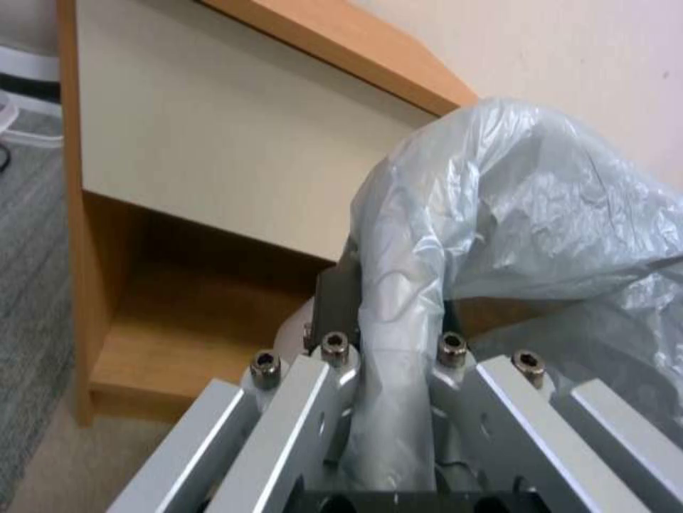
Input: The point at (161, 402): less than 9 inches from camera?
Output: nope
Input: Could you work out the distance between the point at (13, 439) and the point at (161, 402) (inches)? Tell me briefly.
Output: Measured point to point, the point at (13, 439) and the point at (161, 402) are 6.3 inches apart.
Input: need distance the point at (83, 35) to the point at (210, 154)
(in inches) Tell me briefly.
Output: The real-world distance between the point at (83, 35) and the point at (210, 154) is approximately 4.1 inches.
